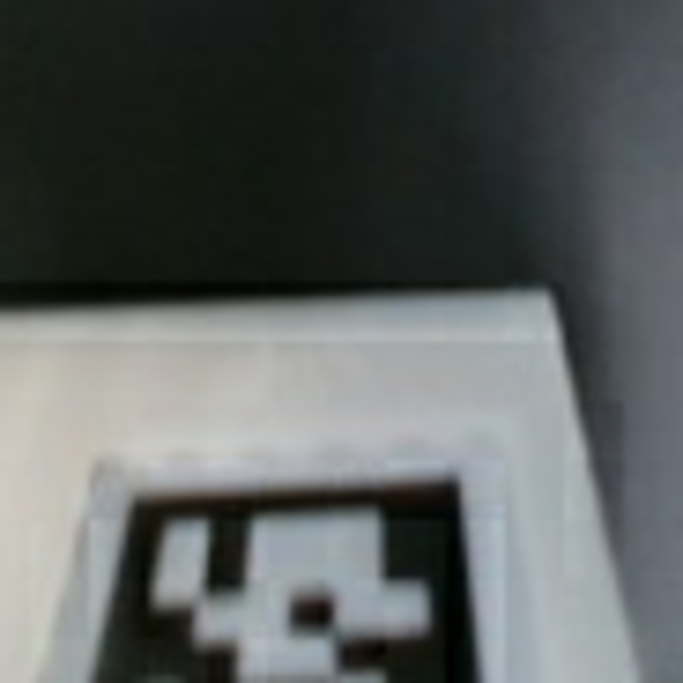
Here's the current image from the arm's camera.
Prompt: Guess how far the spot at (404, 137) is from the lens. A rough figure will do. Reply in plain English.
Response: The range from the camera to the spot at (404, 137) is 8 cm.

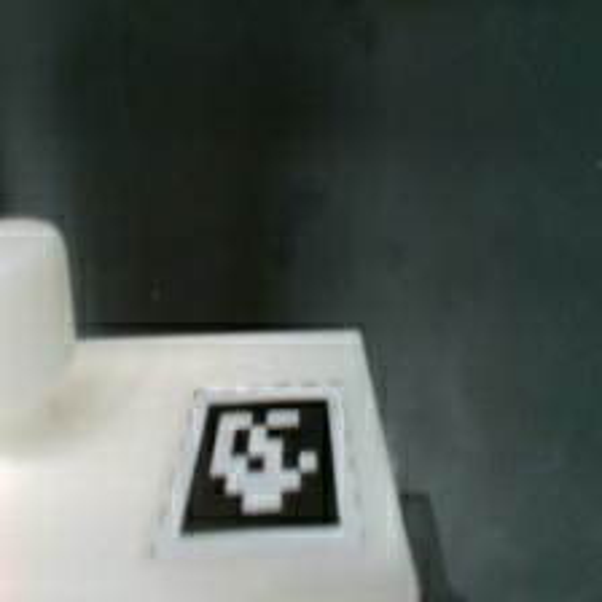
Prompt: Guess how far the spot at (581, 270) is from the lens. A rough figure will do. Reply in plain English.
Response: The range from the camera to the spot at (581, 270) is 14 cm.

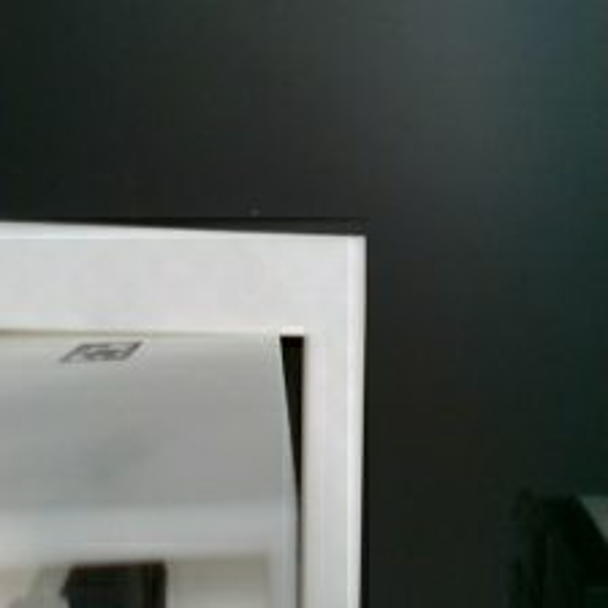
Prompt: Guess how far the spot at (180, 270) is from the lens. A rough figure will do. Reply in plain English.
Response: The range from the camera to the spot at (180, 270) is 15 cm.

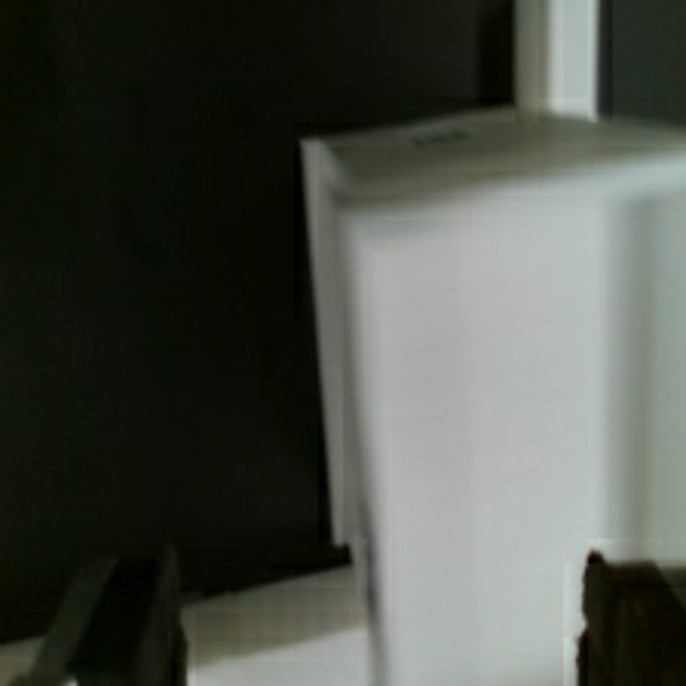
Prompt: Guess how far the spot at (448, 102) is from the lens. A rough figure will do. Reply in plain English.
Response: The range from the camera to the spot at (448, 102) is 22 cm.

